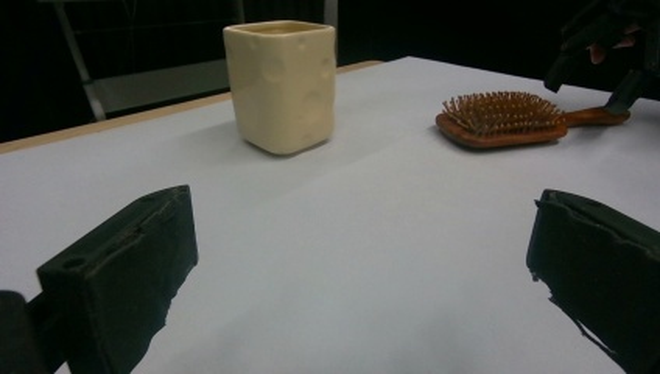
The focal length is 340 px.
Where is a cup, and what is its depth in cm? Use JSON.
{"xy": [282, 86], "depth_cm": 28.8}
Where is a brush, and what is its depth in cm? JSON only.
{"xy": [503, 119], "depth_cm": 34.7}
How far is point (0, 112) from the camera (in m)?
1.337
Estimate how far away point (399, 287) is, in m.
0.195
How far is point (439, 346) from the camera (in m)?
0.164
